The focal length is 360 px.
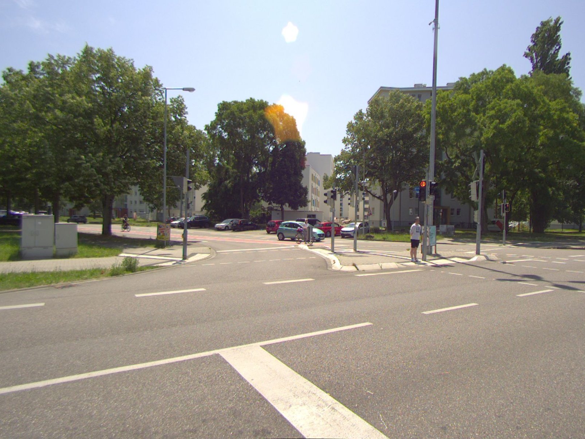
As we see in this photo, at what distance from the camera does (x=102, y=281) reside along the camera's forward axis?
873 cm

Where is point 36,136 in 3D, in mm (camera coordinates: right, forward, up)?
(-15171, 21983, 4728)

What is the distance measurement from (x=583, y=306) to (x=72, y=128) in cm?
2688

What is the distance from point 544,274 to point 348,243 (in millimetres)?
12988

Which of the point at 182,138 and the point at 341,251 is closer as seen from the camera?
the point at 341,251

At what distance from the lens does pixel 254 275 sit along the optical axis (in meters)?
9.67

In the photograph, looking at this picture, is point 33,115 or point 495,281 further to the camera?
point 33,115

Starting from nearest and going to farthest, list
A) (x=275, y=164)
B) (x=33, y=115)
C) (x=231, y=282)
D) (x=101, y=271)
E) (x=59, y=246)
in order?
1. (x=231, y=282)
2. (x=101, y=271)
3. (x=59, y=246)
4. (x=33, y=115)
5. (x=275, y=164)

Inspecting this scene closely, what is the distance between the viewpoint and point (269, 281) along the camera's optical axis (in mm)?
8807

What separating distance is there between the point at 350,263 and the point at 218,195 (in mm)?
55120

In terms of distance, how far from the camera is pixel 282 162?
200 ft

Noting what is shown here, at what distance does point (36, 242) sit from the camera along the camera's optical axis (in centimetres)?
1464

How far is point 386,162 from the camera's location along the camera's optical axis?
43.6 metres

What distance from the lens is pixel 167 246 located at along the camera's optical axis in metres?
18.5

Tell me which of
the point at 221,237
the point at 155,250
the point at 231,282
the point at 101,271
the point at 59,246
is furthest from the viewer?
the point at 221,237

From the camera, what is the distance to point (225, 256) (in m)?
15.0

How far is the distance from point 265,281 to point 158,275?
120 inches

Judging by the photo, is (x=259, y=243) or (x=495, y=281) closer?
(x=495, y=281)

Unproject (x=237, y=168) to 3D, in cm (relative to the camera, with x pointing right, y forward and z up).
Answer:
(-940, 6231, 842)

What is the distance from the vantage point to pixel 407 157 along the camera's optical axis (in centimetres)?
4326

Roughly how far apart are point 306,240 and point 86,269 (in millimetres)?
13492

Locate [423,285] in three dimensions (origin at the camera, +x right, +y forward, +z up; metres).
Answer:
(3.10, 8.39, -1.49)

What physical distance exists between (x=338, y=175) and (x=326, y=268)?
40.0m
